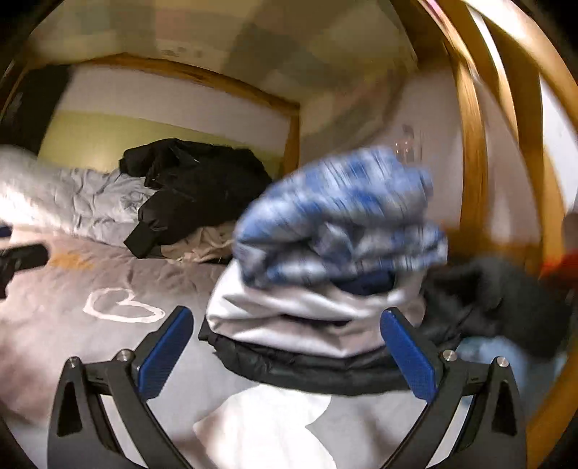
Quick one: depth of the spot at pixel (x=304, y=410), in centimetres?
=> 14.4
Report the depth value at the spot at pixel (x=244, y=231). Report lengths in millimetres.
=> 165
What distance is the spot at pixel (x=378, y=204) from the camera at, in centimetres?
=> 14.7
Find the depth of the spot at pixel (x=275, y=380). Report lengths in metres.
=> 0.176
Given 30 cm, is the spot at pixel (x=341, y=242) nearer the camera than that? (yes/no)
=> yes
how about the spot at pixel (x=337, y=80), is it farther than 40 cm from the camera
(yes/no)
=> yes
